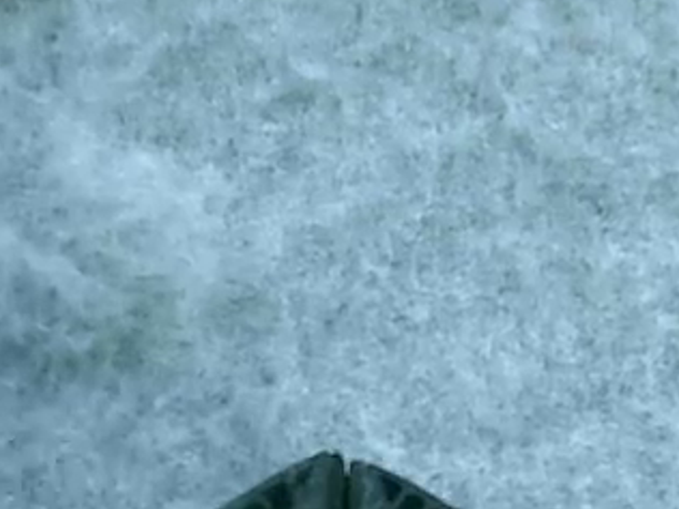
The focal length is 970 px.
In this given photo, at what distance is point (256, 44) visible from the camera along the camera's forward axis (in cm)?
16.2

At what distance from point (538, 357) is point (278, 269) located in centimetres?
4.3

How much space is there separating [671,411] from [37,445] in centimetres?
9.7

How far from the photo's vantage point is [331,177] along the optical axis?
15.7cm

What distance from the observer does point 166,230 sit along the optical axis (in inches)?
6.12

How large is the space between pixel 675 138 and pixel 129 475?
0.102 m

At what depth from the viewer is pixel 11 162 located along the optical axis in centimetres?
15.8

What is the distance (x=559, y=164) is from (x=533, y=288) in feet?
0.070

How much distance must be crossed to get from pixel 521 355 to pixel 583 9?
6.0 centimetres

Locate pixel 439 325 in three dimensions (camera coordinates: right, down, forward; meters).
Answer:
(0.016, 0.011, 0.152)

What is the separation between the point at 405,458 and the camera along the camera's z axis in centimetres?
14.7

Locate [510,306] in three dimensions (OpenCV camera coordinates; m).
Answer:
(0.027, 0.008, 0.152)

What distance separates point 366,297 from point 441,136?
0.097 feet

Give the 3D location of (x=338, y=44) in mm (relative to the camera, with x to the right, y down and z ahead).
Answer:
(0, -35, 162)

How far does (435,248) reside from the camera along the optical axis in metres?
0.154

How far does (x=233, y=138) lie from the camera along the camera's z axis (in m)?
0.159

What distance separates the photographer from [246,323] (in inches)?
5.98

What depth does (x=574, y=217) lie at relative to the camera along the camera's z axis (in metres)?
0.155
